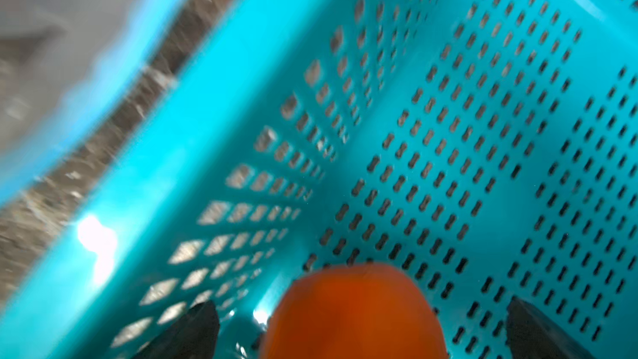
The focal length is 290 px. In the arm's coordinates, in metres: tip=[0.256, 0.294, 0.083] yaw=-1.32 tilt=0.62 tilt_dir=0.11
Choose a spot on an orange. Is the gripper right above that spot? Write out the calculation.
Orange: at (353, 333)
Going straight down, the gripper lands at: (361, 317)
Error right in the image ≈ -0.002 m
Error up in the image ≈ -0.004 m
Image right, in the arm's axes = (cos(yaw), sin(yaw)) = (cos(-1.32), sin(-1.32)) = (0.248, -0.969)
Image up, in the arm's axes = (-sin(yaw), cos(yaw)) = (0.969, 0.248)
Move = error right * image right + error up * image up = -0.002 * (0.248, -0.969) + (-0.004) * (0.969, 0.248) = (-0.004, 0.001) m
Goal = tip + move = (0.256, 0.294) + (-0.004, 0.001) = (0.252, 0.295) m
Length of the move = sqrt((-0.004)^2 + 0.001^2) = 0.004 m
Lined up (within 0.02 m)? 0.004 < 0.02, so yes
